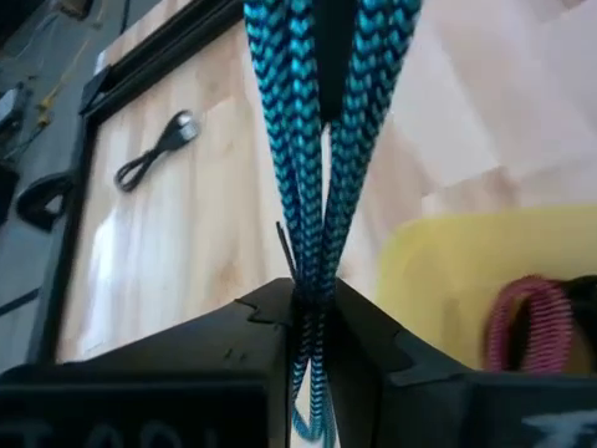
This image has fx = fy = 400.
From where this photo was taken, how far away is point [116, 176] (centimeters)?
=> ~42.0 centimeters
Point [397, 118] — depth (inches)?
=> ~10.8 inches
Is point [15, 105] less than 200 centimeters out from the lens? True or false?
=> false
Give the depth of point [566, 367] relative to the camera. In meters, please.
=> ~0.169 meters
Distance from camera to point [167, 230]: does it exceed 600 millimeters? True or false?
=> false
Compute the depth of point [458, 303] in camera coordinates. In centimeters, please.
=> ~20.7 centimeters
